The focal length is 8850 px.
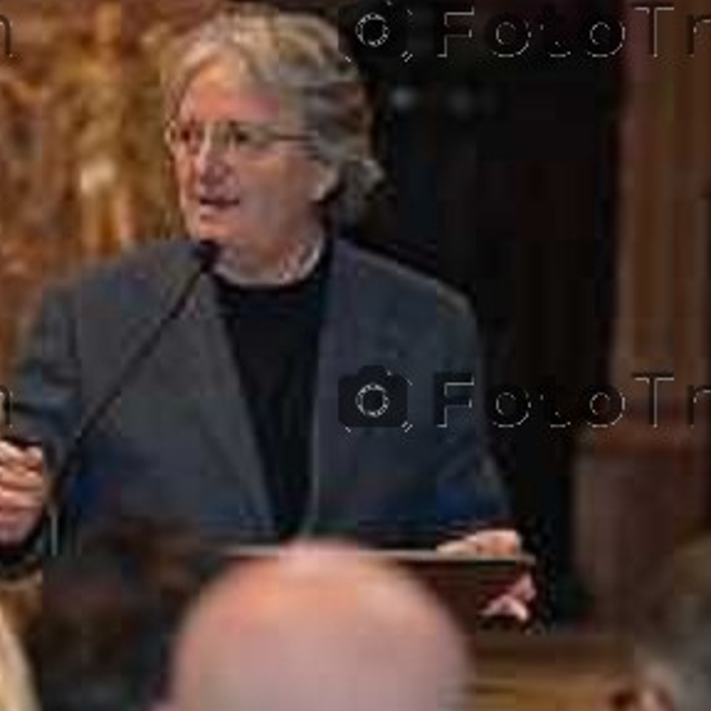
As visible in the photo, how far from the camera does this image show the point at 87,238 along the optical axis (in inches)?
686

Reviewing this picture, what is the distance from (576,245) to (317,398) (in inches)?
276

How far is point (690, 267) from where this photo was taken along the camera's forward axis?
55.4 ft

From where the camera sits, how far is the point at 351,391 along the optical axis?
12486mm

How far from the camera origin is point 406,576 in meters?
11.5

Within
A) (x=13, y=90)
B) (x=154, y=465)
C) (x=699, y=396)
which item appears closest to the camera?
(x=154, y=465)

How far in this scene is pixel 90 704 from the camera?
10052mm

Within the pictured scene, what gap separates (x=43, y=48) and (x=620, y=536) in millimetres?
5299

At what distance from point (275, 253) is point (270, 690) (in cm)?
237

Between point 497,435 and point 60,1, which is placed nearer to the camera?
point 497,435

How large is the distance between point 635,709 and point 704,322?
22.5 feet

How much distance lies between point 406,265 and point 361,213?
117 mm

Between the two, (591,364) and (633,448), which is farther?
(591,364)

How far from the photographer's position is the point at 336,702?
10.1m

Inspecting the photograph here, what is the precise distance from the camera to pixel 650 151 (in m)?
17.3

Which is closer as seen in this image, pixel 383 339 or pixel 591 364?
pixel 383 339

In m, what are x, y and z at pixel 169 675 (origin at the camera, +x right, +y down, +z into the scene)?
(-0.21, 0.36, 10.02)

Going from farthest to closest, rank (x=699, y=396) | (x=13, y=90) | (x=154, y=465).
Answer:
(x=13, y=90), (x=699, y=396), (x=154, y=465)

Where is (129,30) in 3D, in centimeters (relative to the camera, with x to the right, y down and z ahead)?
(-46, -66, 1792)

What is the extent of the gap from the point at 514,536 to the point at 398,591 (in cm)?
144

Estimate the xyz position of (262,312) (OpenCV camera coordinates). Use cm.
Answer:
(-13, -6, 1251)

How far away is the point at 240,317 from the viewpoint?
12.5 metres

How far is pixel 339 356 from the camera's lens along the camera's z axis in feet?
41.0
